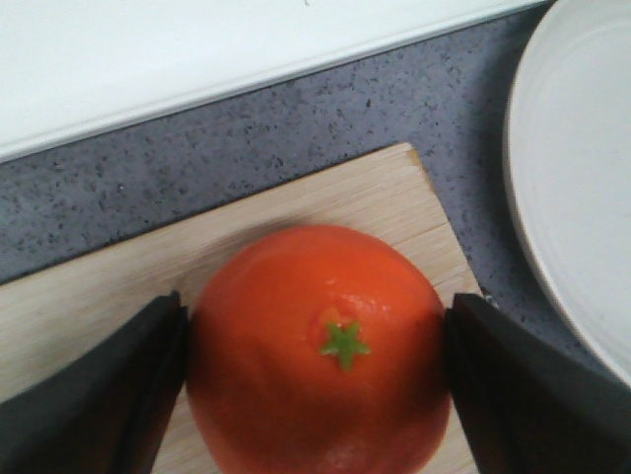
Q1. Which object, the surface at (575, 274) or the surface at (376, 276), has more distance to the camera?
A1. the surface at (575, 274)

Q2. Which object, the surface at (55, 25) or the surface at (437, 81), has more distance to the camera?
A2. the surface at (437, 81)

Q3. Which object, the surface at (390, 251) or the surface at (67, 451), has more distance to the camera?
A3. the surface at (390, 251)

Q4. distance from camera to the surface at (325, 382)?
A4. 98 millimeters

